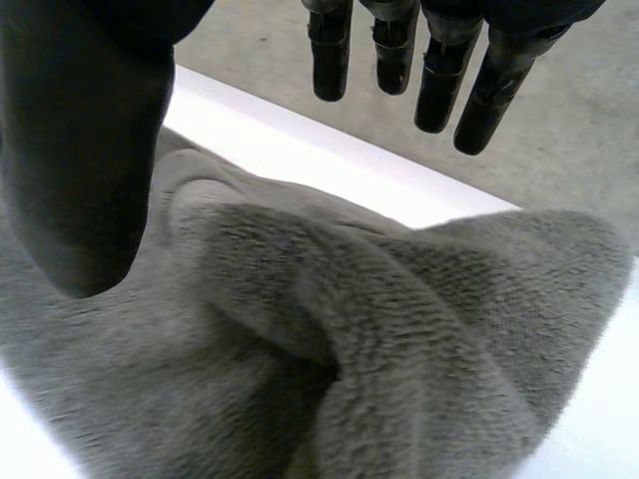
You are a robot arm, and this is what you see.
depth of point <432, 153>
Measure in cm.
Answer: 62.3 centimetres
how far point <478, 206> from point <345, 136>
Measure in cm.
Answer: 24.0 centimetres
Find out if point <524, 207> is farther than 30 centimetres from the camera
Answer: yes
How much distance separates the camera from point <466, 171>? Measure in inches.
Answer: 23.8 inches
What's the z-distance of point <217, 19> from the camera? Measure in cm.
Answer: 74.8 centimetres
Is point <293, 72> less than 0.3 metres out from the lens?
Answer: no
